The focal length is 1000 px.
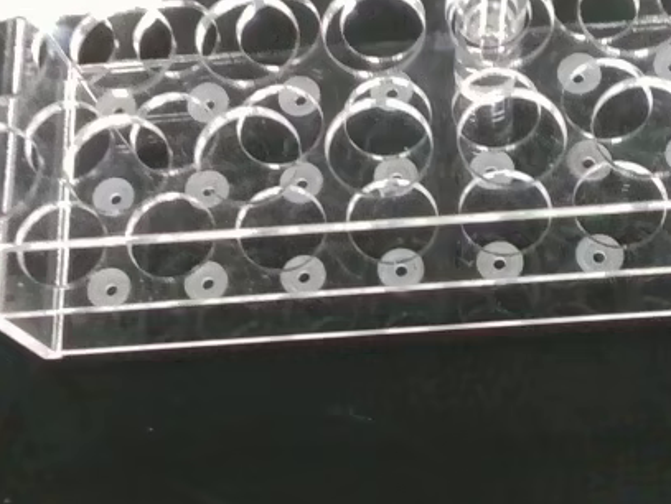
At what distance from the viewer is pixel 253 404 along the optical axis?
0.239m

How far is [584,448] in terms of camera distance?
226mm

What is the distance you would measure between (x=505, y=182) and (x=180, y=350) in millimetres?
93

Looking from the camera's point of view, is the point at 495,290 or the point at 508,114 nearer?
the point at 508,114

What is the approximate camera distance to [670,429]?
0.739 ft

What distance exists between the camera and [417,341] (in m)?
0.239

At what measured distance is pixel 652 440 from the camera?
225mm

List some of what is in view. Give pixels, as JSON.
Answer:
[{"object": "clear plastic rack", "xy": [345, 242]}]

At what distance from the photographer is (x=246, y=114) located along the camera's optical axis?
212mm

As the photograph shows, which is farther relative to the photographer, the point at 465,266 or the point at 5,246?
the point at 465,266

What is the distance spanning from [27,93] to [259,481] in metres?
0.099

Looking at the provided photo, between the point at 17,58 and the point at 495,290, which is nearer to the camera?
the point at 17,58

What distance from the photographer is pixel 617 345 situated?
23.3 centimetres

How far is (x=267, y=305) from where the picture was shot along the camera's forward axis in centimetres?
24.5

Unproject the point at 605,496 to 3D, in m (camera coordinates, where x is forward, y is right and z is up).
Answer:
(0.222, 0.060, -0.055)

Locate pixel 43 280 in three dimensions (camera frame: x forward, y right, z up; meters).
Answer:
(0.227, -0.064, -0.006)

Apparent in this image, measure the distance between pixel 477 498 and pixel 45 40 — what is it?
13.6 cm
